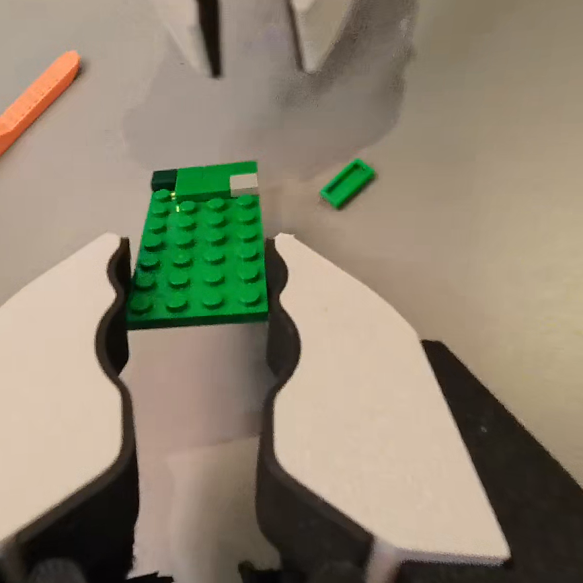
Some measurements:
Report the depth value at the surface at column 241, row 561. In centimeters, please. Its depth is about 13.6 centimeters.
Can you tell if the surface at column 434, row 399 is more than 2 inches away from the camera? yes
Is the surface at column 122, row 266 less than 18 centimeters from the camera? yes
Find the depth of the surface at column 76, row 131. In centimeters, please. Depth: 22.6 centimeters.
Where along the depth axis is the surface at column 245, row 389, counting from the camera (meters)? Roughly 0.155 meters from the viewpoint.
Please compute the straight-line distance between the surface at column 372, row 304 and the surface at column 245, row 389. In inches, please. About 2.4 inches.
